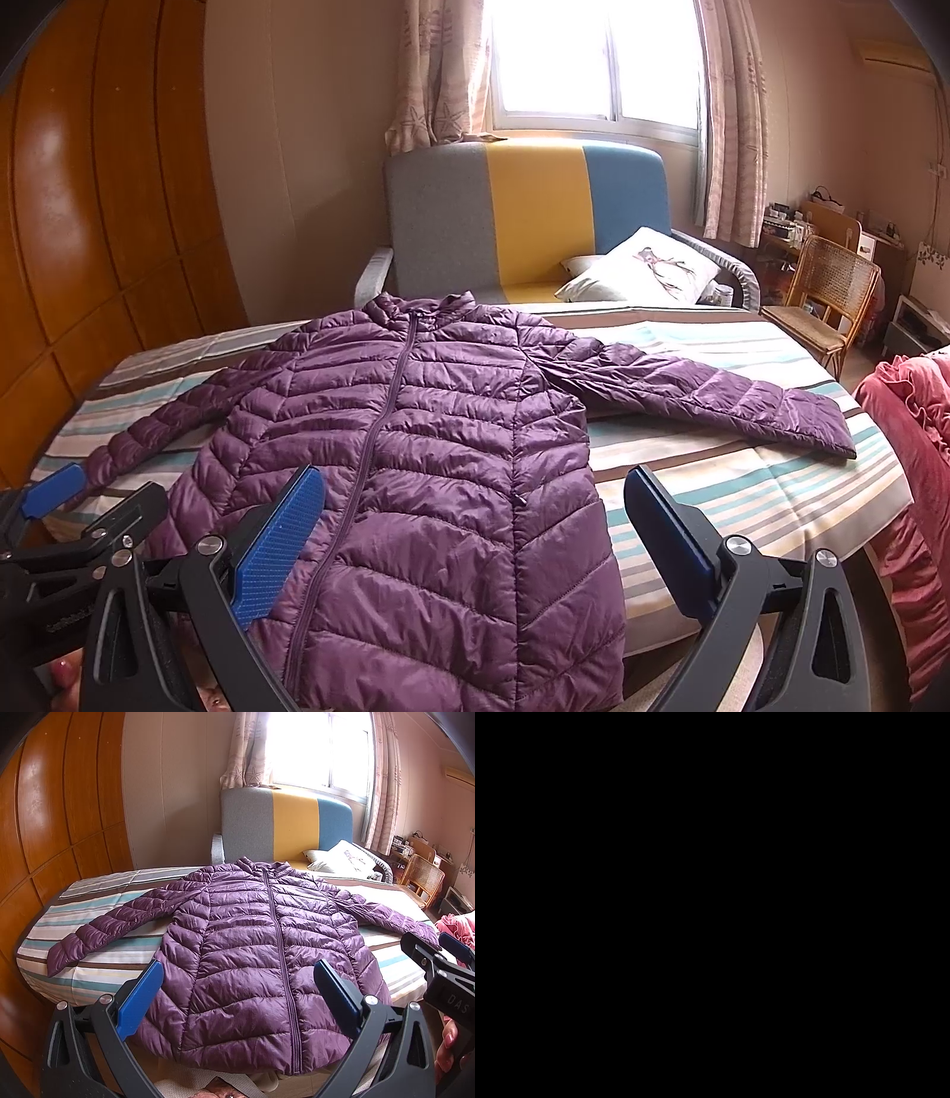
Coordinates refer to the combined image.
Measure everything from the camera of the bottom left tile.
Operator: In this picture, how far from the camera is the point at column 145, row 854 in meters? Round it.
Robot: About 1.56 m.
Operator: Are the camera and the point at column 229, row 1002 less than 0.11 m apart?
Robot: No.
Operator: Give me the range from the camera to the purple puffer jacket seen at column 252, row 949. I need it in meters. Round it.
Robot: About 0.30 m.
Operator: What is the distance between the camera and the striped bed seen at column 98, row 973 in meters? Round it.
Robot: About 0.27 m.
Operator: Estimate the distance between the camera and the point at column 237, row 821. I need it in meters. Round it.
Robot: About 1.16 m.
